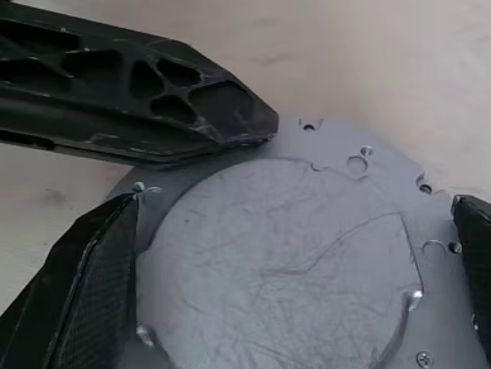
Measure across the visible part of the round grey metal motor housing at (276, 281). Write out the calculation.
True span ≈ 6.3 cm
Endpoints: (136, 281), (465, 281)
Apparent span = 465 - 136 = 329 px
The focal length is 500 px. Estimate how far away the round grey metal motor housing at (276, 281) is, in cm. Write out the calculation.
Distance = focal length * true span / apparent span = 500 * 6.3 / 329 = 9.6 cm
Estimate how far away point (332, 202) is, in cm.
10.3
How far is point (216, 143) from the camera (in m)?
0.106
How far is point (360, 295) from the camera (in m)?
0.091
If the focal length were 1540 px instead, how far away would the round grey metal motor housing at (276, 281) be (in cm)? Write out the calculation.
Distance = focal length * true span / apparent span = 1540 * 6.3 / 329 = 29.5 cm
